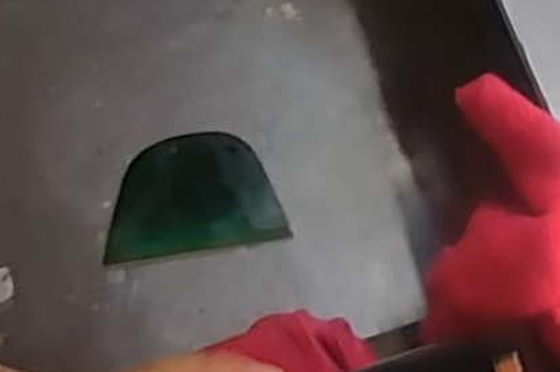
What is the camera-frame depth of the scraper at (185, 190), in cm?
40.3
